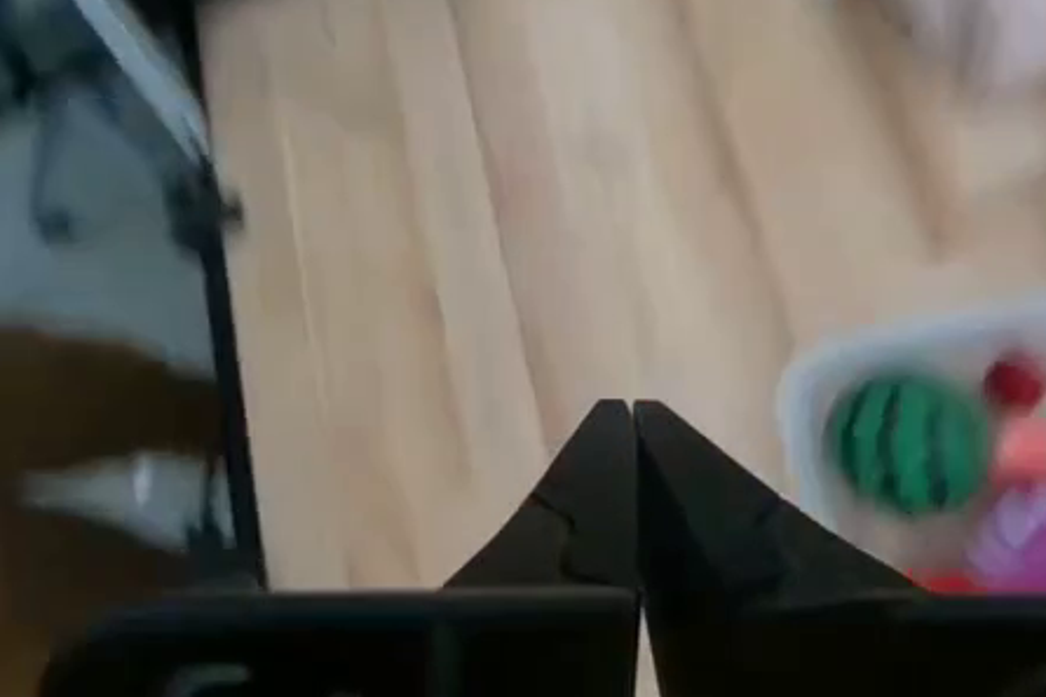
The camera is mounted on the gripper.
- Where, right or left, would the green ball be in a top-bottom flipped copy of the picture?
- right
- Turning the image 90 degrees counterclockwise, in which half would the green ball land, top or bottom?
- top
